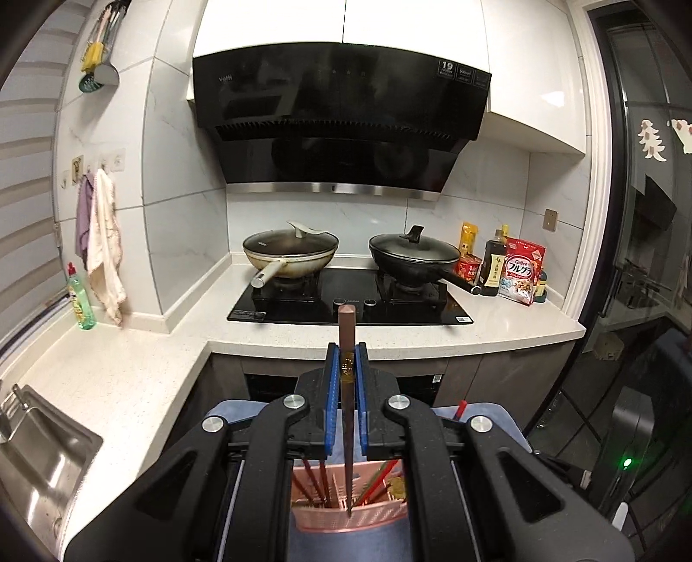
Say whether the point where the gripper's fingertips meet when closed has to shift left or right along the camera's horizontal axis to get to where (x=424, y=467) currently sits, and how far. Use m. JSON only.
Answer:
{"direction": "right", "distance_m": 0.019}

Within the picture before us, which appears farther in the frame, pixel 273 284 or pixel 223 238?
pixel 223 238

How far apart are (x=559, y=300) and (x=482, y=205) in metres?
0.574

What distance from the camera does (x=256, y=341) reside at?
644mm

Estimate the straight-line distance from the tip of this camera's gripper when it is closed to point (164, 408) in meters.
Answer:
0.501

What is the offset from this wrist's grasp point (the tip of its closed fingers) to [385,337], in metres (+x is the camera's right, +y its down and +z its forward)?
(0.104, 0.120, 0.571)

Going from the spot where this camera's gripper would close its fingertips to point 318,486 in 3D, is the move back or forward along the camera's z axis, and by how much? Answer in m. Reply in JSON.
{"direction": "forward", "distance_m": 0.144}

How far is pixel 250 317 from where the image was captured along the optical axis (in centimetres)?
73.9

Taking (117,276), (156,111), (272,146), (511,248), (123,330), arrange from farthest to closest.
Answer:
(511,248) → (272,146) → (123,330) → (117,276) → (156,111)

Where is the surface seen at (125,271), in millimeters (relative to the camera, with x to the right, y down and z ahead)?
(-610, -24, 544)

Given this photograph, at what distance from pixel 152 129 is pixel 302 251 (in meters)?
0.572

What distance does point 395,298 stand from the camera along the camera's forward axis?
0.889 metres

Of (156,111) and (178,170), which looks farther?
(178,170)

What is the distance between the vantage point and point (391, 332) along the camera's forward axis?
72.7cm

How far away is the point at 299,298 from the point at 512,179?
114.9 centimetres

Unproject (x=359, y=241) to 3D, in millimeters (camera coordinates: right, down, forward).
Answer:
(56, -174, 1163)

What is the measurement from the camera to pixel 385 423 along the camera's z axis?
0.072 m

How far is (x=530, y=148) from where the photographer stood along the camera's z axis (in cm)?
94.1

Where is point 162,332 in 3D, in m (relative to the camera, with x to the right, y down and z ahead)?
(-0.520, 0.147, 0.609)

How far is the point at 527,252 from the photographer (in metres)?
0.890

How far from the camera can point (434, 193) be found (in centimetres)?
102.5

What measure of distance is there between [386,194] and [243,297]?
672mm

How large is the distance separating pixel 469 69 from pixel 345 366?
84.7 cm

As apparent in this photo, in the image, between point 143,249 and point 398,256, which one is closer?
point 143,249

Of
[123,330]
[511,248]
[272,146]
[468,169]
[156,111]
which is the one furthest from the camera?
[468,169]

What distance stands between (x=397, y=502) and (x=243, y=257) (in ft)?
3.663

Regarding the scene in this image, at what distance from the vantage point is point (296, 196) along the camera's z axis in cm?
106.9
